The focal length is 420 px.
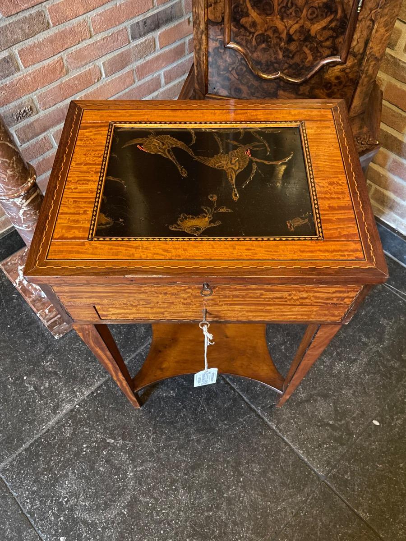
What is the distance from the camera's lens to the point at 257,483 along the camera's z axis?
114 cm

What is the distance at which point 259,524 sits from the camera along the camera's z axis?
1080 millimetres

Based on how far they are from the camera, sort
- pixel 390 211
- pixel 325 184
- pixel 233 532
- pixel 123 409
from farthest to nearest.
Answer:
pixel 390 211 → pixel 123 409 → pixel 233 532 → pixel 325 184

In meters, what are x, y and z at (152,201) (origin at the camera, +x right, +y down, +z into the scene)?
(-0.10, -0.13, 0.81)

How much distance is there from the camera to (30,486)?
3.73ft

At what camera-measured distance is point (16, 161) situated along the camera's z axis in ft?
3.56

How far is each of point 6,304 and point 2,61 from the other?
763mm

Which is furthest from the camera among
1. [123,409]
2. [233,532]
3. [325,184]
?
[123,409]

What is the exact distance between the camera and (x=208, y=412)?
1.25 metres

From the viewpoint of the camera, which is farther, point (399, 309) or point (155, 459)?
point (399, 309)

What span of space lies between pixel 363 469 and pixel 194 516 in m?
0.48

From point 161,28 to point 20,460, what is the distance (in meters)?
1.42

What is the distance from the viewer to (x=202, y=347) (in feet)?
4.10

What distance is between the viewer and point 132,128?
92cm

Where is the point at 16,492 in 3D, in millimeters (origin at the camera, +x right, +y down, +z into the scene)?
(-498, 595, 1128)

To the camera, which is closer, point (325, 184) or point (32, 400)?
point (325, 184)

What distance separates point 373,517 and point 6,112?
148 cm

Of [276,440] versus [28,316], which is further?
[28,316]

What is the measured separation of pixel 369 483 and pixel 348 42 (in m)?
1.10

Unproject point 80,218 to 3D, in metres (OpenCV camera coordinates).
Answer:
(-0.23, -0.10, 0.78)

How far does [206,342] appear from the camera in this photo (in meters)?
0.89

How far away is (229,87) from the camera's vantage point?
1089 mm

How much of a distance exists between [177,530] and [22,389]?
2.00 feet
